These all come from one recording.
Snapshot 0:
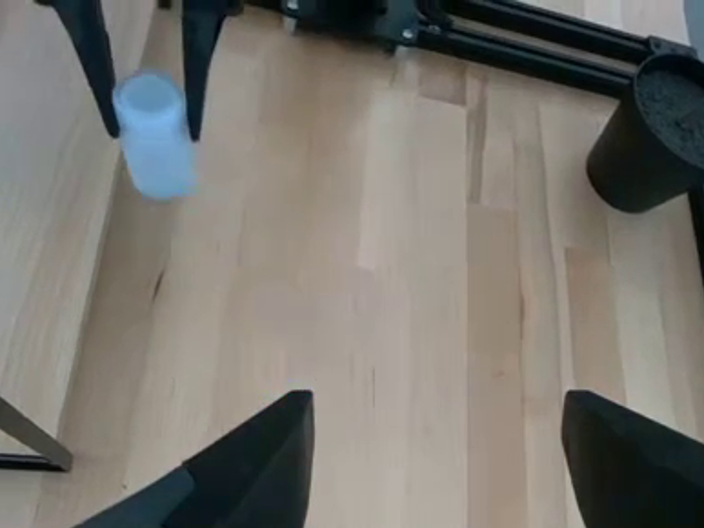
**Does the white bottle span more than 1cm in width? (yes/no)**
Yes

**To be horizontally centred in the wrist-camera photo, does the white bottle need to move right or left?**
Right

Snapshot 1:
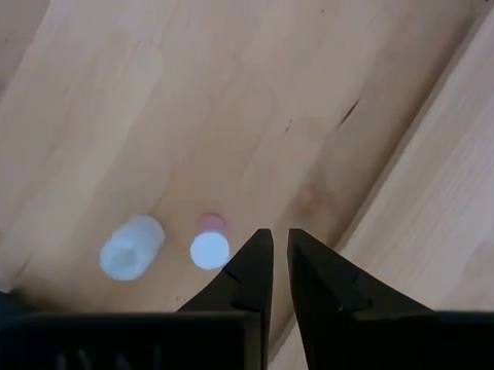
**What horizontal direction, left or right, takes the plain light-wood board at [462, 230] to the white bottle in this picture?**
Left

